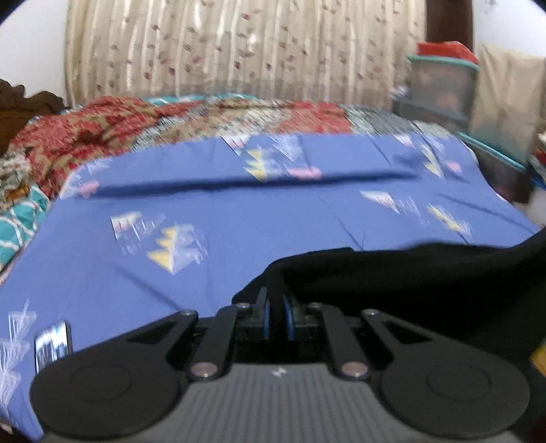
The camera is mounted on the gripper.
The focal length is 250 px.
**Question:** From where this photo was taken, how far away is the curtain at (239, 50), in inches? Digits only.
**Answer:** 41.4

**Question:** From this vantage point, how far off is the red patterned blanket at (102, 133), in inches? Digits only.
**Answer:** 26.9

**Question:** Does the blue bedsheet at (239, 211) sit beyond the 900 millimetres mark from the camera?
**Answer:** No.

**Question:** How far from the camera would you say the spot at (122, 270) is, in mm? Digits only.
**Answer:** 341

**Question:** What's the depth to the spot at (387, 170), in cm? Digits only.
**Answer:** 67.3

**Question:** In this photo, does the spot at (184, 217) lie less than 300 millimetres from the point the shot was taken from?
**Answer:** No.

